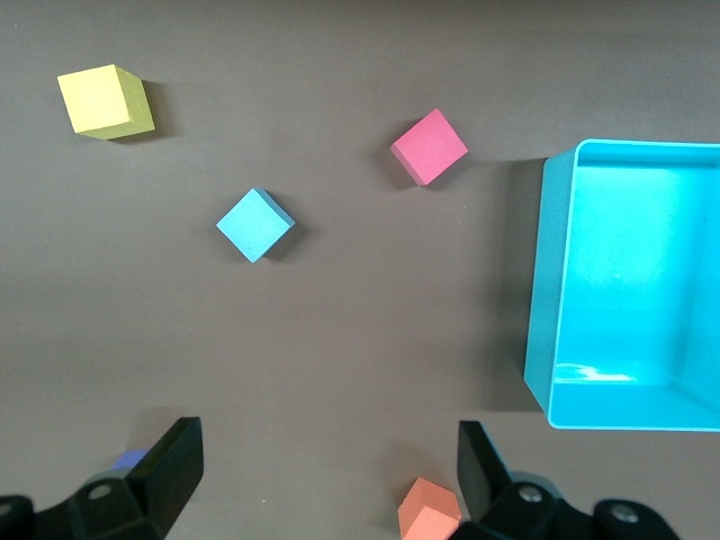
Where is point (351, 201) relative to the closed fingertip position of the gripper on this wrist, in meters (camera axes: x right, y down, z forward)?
(-0.003, -0.147, 0.384)

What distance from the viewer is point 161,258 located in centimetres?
55.6

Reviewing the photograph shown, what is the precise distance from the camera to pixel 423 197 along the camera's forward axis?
548 millimetres

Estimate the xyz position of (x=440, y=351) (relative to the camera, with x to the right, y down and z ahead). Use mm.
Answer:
(104, 107, 583)

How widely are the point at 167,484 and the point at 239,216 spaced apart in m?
0.40

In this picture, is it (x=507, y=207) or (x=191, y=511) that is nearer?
(x=507, y=207)

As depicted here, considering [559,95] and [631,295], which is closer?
[559,95]

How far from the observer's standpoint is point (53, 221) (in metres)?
0.55

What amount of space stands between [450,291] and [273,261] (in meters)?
0.23

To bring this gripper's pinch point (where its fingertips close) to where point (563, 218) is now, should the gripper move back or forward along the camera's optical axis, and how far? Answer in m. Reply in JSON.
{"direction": "forward", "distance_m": 0.313}

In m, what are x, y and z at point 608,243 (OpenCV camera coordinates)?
(0.316, -0.036, 0.558)

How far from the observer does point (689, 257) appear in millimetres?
561

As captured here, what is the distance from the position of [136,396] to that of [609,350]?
643mm

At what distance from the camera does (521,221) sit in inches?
21.85

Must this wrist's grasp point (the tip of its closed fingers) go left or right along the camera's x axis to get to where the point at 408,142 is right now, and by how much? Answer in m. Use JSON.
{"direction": "right", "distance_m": 0.061}

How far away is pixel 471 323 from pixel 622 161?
0.27 m

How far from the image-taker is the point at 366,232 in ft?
1.82

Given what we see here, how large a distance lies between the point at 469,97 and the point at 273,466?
0.56 metres

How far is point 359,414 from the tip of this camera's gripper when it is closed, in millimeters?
455

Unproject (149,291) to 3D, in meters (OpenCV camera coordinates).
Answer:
(-0.278, 0.026, 0.563)

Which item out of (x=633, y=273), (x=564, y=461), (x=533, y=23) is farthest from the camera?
(x=564, y=461)

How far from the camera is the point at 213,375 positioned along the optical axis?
0.58 m

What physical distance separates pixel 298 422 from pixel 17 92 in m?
0.54

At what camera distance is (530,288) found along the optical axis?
570mm

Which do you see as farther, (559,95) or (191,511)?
(191,511)

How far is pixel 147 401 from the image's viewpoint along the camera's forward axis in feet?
1.93

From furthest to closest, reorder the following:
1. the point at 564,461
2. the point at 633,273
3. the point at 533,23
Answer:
the point at 564,461 → the point at 633,273 → the point at 533,23
